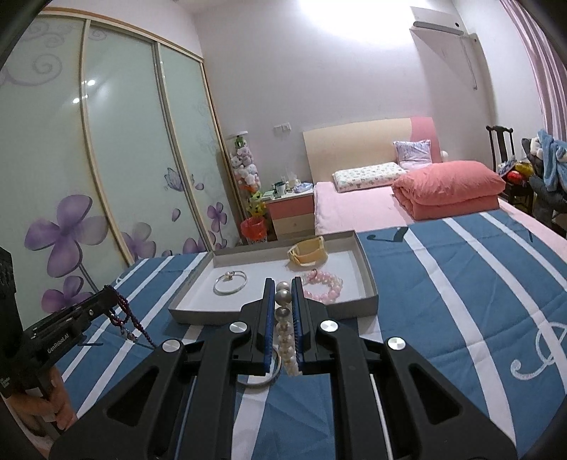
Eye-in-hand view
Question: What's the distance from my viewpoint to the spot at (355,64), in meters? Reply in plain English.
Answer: Relative to the camera, the spot at (355,64) sits at a depth of 1.723 meters.

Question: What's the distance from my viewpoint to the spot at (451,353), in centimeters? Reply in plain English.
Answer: In this image, the depth of the spot at (451,353) is roughly 16.0 centimeters.

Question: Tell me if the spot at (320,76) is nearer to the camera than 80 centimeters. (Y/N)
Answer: N

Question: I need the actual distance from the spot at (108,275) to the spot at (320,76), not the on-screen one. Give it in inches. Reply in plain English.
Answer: The distance from the spot at (108,275) to the spot at (320,76) is 95.8 inches.

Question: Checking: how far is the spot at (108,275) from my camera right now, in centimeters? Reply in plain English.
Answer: From where the picture was taken, the spot at (108,275) is about 79.0 centimeters away.

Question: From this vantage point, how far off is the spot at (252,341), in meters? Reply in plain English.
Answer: The range from the camera to the spot at (252,341) is 0.071 meters.

